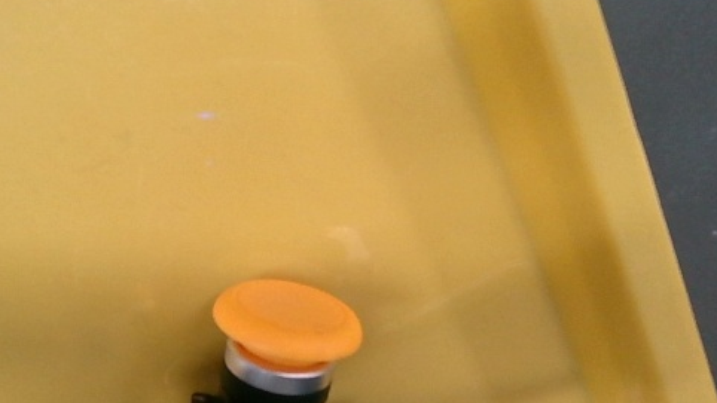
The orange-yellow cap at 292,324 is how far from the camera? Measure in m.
About 0.140 metres from the camera.
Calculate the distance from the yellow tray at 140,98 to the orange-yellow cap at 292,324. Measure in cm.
Roughly 7.1 centimetres in a straight line.
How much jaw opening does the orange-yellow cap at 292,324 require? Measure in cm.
Just about 3.7 centimetres.
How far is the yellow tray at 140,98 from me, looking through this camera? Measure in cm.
Estimated at 15.2 centimetres.
